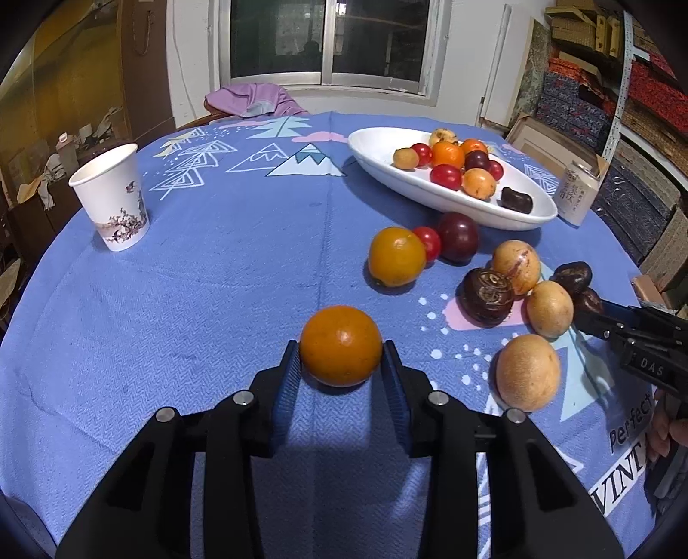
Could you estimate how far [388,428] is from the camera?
11.3cm

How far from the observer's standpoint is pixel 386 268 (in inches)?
6.02

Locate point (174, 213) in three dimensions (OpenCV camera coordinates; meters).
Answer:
(-0.167, -0.071, 0.223)

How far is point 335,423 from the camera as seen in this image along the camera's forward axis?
0.372ft

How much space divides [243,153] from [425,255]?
29.9 cm

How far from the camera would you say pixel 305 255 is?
0.620ft

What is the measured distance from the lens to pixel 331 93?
107.0 centimetres

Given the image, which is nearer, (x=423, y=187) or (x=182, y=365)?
(x=182, y=365)

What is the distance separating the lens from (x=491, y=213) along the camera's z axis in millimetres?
174

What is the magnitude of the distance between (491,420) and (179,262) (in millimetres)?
214

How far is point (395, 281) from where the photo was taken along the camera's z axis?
157 mm

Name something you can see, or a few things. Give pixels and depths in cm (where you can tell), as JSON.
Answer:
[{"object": "paper cup", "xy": [114, 202]}, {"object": "orange", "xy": [341, 344], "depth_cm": 10.3}, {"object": "small red fruit", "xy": [430, 243]}, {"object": "yellow-orange fruit", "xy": [397, 262], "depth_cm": 15.0}, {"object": "plum", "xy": [458, 236], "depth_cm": 18.1}, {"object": "purple cloth", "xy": [254, 101], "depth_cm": 81.3}]

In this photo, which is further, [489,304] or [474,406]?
[489,304]

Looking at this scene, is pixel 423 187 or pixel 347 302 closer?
pixel 347 302

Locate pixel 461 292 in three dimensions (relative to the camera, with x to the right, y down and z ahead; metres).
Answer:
(0.081, 0.006, 0.164)

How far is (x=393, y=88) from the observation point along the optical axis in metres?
1.138

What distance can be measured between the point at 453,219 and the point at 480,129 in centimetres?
55.4

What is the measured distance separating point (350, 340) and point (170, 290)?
13.6 centimetres
